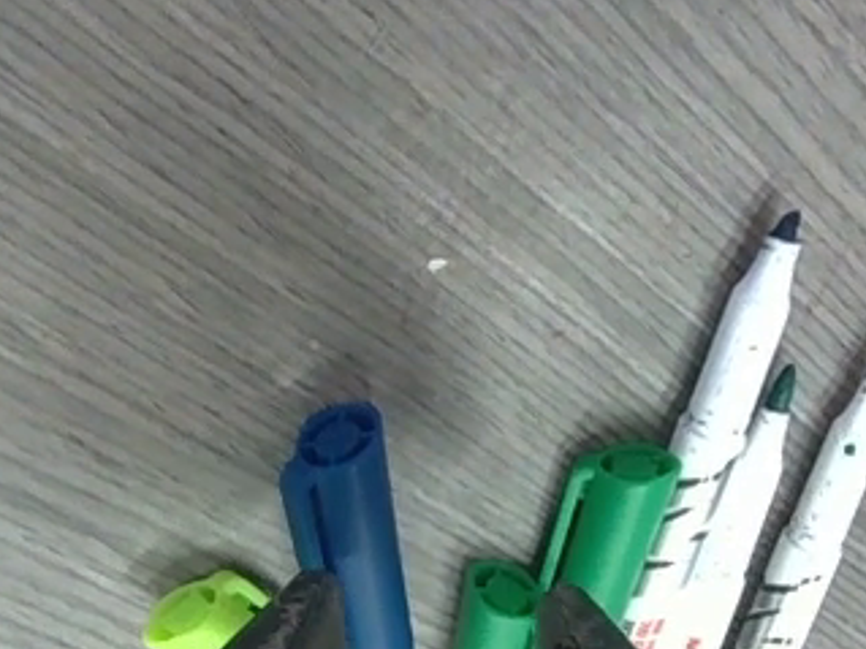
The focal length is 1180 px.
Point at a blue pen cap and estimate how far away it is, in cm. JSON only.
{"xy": [337, 471], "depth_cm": 14.7}
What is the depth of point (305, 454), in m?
0.150
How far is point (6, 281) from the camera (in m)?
0.133
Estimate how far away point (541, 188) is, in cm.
14.6
